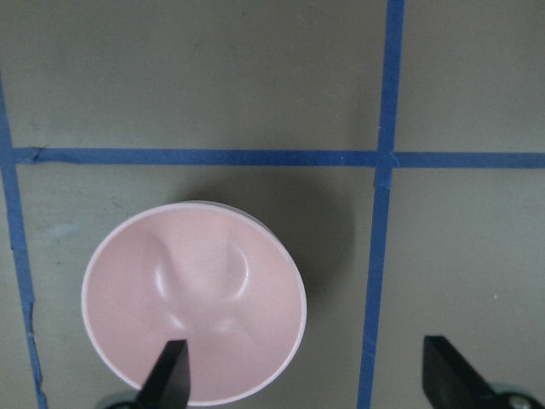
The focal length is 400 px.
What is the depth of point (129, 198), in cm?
25.0
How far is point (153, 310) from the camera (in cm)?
25.4
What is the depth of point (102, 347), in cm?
22.1
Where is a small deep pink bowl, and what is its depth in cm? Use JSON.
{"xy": [196, 272], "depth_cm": 26.0}
